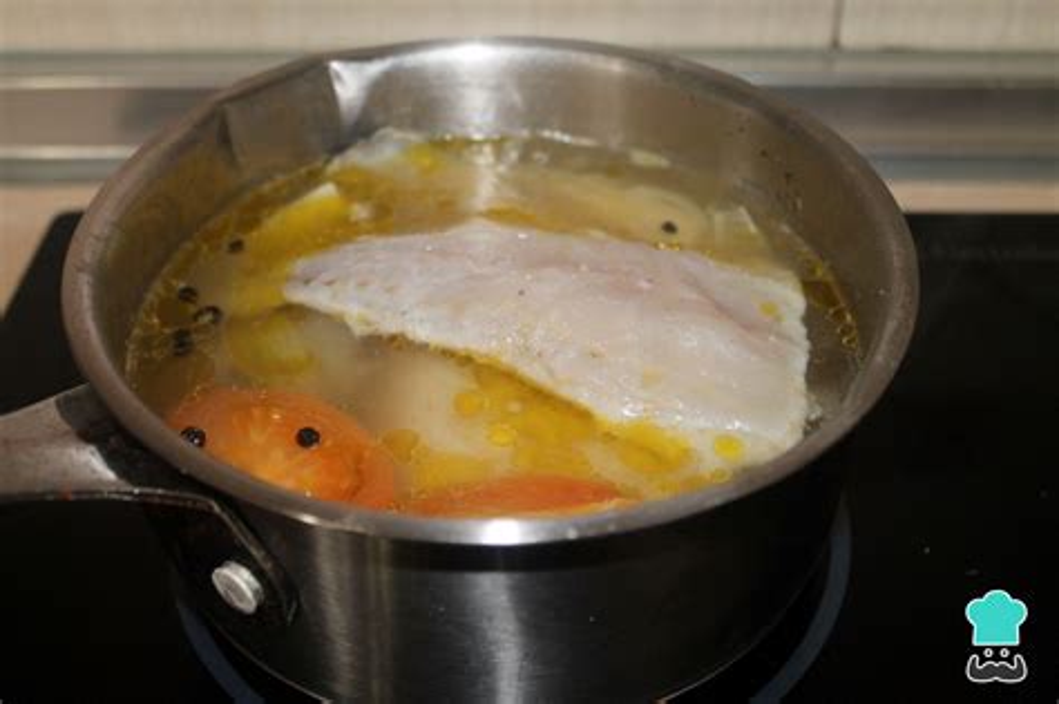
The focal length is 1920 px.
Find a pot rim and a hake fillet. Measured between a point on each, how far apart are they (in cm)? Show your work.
Pot rim: at (485, 528), depth ≈ 38.7 cm
Hake fillet: at (588, 325), depth ≈ 49.3 cm
Offset in the image plane ≈ 4.9 cm
Depth offset = 49.3 - 38.7 = 10.6 cm
Distance = √(offset in the image plane² + depth offset²) = √(4.9² + 10.6²) = 11.7 cm
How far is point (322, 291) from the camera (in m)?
0.51
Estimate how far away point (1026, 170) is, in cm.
63.9
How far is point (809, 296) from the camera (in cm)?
51.7
